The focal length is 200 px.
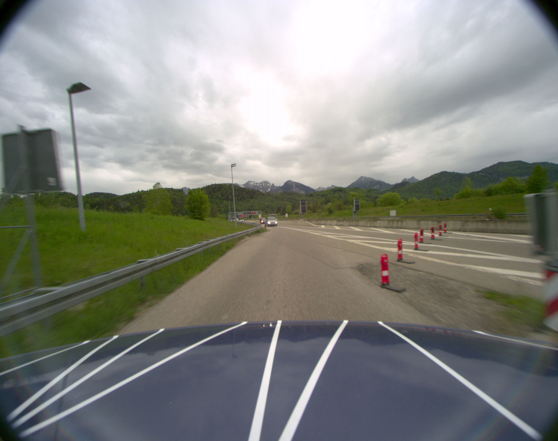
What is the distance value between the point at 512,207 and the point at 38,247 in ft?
156

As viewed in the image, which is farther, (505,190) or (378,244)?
(505,190)

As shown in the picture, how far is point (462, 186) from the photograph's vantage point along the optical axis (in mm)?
50017

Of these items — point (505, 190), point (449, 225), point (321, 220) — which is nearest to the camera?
point (449, 225)

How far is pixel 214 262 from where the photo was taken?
799cm

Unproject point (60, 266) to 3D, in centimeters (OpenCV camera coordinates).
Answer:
(-536, 108, 477)

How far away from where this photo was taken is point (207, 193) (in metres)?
36.2

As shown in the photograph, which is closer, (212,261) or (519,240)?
(212,261)

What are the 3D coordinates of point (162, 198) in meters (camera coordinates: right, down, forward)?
(-24.39, -5.06, 40.52)

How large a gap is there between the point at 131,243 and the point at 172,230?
21.4 ft

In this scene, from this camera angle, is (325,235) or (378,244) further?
(325,235)

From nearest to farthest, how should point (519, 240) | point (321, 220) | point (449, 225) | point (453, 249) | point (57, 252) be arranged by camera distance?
point (57, 252), point (453, 249), point (519, 240), point (449, 225), point (321, 220)

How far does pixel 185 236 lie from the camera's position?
580 inches

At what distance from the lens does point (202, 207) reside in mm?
36513

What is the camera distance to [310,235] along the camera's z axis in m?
16.5

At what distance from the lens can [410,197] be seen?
56620 mm

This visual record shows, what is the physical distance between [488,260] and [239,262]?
339 inches

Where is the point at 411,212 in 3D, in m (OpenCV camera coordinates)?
(28.78, -2.23, 42.84)

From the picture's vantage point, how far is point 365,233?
686 inches

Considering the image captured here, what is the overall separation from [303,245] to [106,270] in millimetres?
8680

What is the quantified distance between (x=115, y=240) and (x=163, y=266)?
15.8 ft

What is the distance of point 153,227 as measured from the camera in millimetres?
14681

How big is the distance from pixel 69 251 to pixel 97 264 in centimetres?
163
